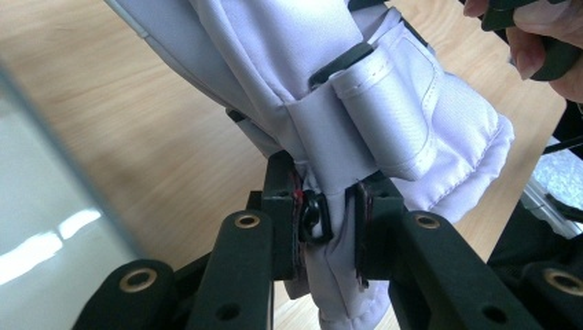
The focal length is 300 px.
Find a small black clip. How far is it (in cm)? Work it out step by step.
Position in the image: (314, 215)
Edge pixels: (312, 191), (317, 244)
Apparent span = sqrt((317 - 312)^2 + (244 - 191)^2) = 53 px
Real span: about 1.6 cm
Depth = focal length * real span / apparent span = 300 * 1.6 / 53 = 9.1 cm
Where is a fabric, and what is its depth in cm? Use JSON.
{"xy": [395, 120], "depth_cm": 7.7}
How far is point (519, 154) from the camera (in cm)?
35.6
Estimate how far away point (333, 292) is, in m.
0.094
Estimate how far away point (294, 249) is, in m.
0.085
